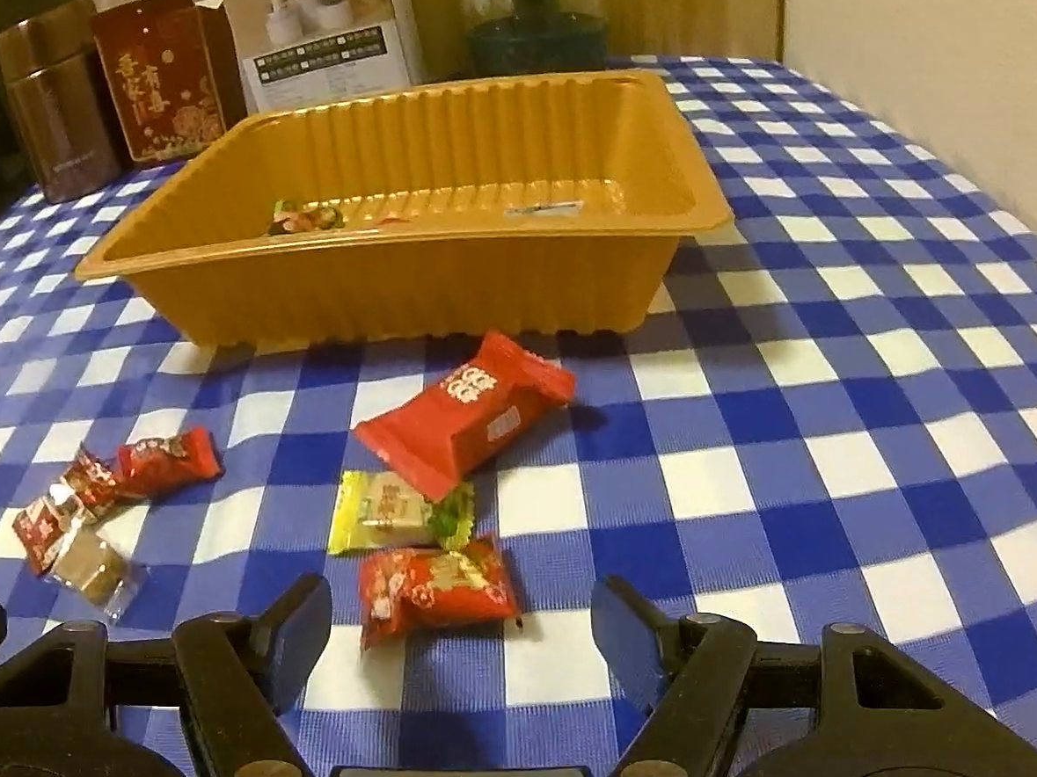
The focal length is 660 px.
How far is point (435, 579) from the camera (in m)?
0.175
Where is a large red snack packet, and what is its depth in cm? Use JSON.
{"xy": [463, 418], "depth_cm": 20.9}
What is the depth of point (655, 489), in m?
0.208
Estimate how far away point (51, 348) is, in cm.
34.2
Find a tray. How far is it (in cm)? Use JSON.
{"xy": [459, 160], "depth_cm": 39.0}
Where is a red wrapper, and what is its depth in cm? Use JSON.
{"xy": [410, 589], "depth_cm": 17.3}
